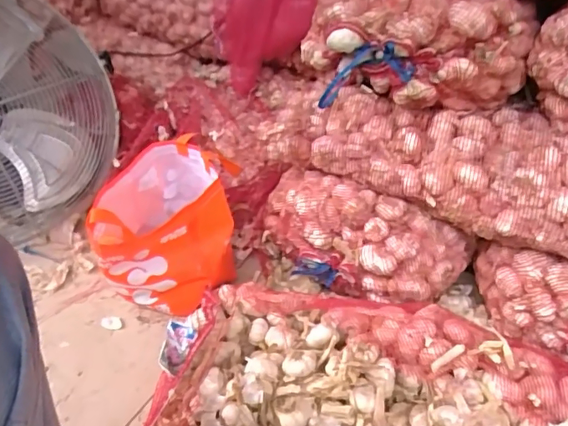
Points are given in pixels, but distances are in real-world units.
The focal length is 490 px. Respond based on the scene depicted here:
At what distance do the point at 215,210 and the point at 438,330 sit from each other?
404 mm

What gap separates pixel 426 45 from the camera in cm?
72.4

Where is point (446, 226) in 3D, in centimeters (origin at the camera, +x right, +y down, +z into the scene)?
(27.5, 2.3, 82.3)

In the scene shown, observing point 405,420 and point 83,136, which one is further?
point 83,136

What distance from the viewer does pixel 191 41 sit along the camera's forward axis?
1185 mm

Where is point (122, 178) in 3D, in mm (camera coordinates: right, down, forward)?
(-281, -60, 847)

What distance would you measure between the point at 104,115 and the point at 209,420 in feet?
2.340

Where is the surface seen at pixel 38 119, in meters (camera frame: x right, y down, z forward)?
(-0.500, -0.192, 0.992)

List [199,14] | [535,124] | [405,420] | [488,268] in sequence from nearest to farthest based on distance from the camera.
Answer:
[405,420] → [535,124] → [488,268] → [199,14]

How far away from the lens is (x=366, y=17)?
762 millimetres

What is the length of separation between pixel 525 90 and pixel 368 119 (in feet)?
0.831

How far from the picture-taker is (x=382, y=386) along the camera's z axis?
2.201 feet

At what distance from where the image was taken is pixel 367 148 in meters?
0.791

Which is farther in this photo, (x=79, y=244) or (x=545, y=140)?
(x=79, y=244)

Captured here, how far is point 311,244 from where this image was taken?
2.803 ft

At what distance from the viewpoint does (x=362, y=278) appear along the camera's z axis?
2.780ft

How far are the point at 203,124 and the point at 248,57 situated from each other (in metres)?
0.193

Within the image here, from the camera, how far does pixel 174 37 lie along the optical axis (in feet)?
4.107

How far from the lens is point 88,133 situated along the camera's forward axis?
41.90 inches

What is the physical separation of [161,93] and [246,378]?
0.777m

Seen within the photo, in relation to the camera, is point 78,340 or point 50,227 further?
point 50,227

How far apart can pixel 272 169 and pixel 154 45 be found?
534mm

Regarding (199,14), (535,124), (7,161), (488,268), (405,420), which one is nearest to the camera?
(405,420)
